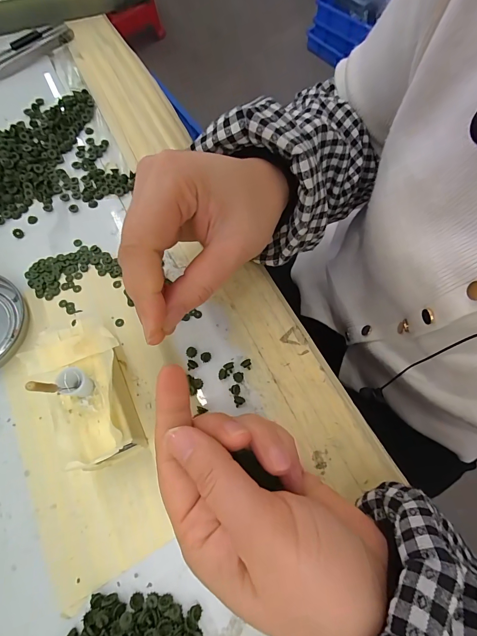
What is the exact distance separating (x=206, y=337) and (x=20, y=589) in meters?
0.173

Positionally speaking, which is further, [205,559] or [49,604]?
[49,604]

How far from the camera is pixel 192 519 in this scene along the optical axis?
12.8 centimetres

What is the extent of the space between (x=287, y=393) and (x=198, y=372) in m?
0.062

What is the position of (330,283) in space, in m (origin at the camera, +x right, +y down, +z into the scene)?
(0.104, -0.035, 0.361)

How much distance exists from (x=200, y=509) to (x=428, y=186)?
21.3 cm

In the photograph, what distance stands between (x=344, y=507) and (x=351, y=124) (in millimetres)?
281

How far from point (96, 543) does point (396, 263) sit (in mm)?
258

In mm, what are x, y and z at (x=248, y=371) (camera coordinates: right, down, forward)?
(7, 38, 214)

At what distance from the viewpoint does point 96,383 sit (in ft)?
0.581

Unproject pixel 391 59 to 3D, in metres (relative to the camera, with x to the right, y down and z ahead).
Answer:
(0.103, -0.171, 0.228)

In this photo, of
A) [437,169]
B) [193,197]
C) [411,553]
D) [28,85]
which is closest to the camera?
[411,553]

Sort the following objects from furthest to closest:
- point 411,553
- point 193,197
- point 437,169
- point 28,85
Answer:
point 28,85
point 437,169
point 193,197
point 411,553

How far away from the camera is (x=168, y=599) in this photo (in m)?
0.159

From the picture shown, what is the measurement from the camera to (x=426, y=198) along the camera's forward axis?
0.645 ft

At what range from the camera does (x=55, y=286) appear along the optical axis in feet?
0.781

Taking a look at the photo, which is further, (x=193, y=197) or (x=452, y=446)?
(x=452, y=446)

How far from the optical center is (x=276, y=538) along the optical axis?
0.355ft

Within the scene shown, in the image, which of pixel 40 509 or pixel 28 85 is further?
pixel 28 85

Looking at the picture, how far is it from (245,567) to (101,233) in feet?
0.800

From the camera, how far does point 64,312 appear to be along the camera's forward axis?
23.1 centimetres

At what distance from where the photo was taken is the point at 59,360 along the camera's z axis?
0.596ft

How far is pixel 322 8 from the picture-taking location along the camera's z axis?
1540mm
